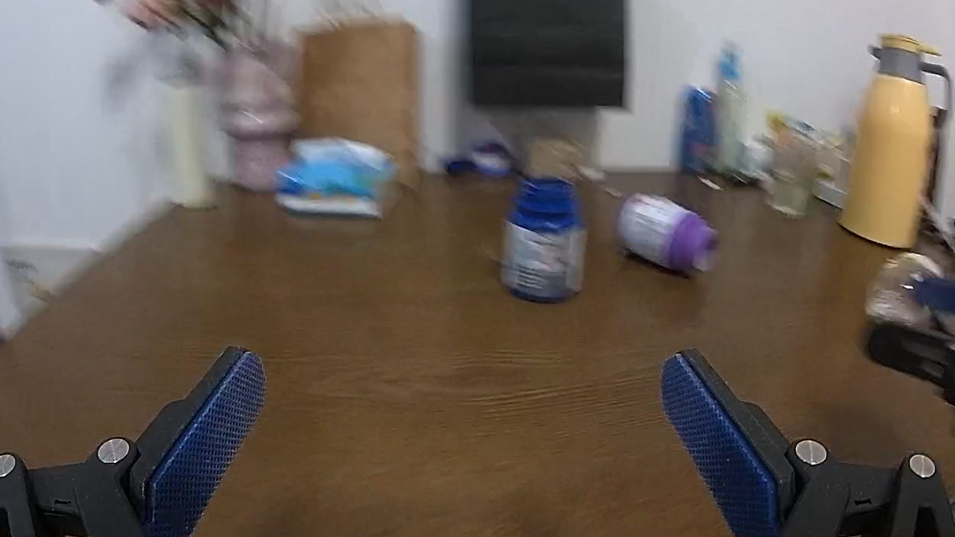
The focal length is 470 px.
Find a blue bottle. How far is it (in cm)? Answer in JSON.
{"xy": [542, 243], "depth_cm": 37.9}
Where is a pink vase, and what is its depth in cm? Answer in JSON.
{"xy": [258, 119], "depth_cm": 67.6}
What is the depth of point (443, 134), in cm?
82.5
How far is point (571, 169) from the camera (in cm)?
76.1
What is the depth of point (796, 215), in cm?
59.9
